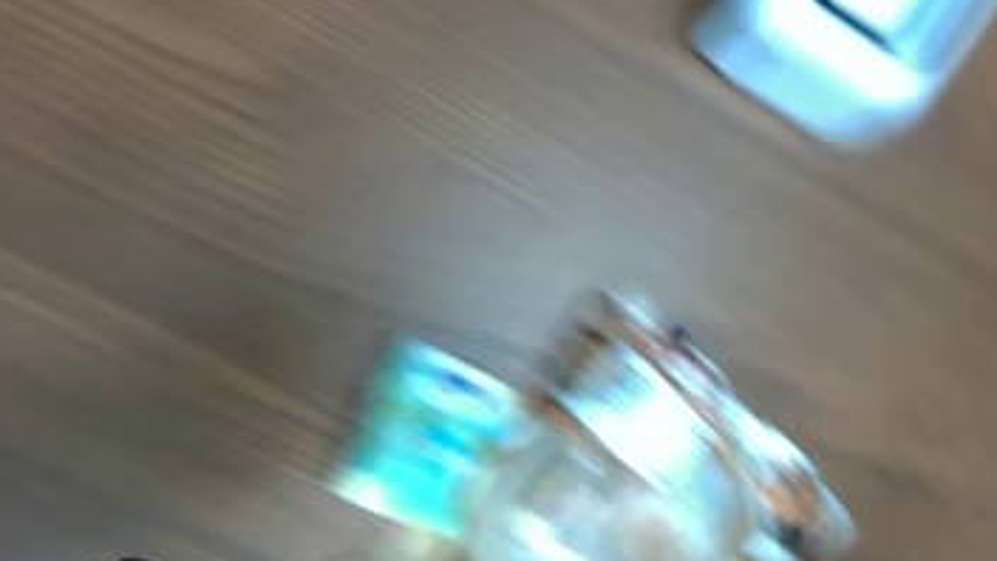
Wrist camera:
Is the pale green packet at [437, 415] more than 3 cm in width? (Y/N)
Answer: Y
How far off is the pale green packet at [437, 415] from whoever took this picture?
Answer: ~15.5 in
